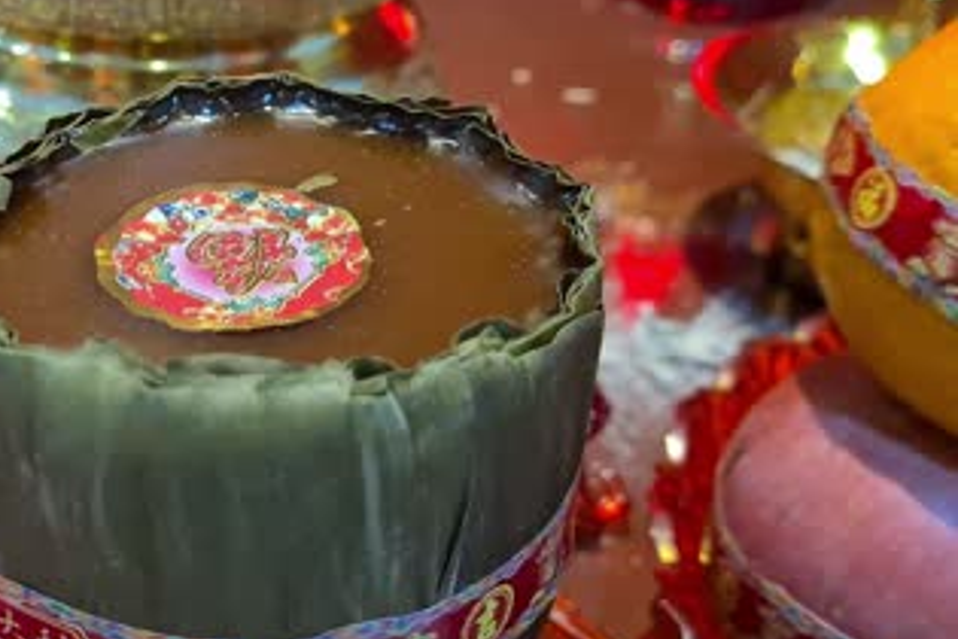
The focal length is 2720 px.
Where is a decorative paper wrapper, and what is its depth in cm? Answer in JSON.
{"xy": [232, 257], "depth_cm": 44.6}
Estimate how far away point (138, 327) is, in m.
0.435
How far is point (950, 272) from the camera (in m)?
0.506
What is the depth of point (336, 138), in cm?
48.3
